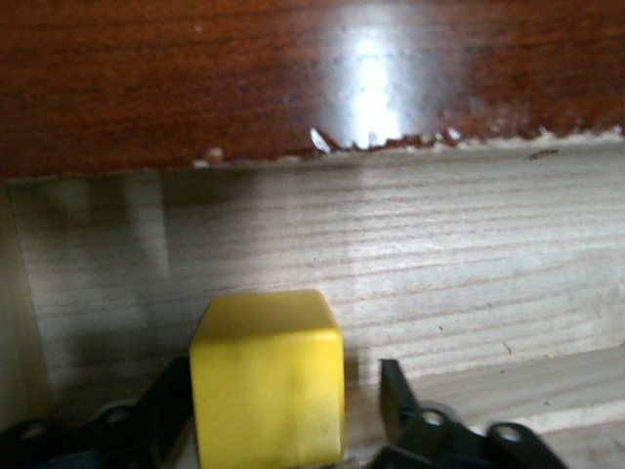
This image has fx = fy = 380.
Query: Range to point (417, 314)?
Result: Roughly 17.8cm from the viewpoint.
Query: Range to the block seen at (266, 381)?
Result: Roughly 12.2cm from the viewpoint.
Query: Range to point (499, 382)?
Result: Roughly 17.4cm from the viewpoint.
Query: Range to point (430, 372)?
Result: Roughly 18.3cm from the viewpoint.
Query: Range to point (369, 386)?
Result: Roughly 17.9cm from the viewpoint.
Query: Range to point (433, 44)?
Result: Roughly 7.7cm from the viewpoint.
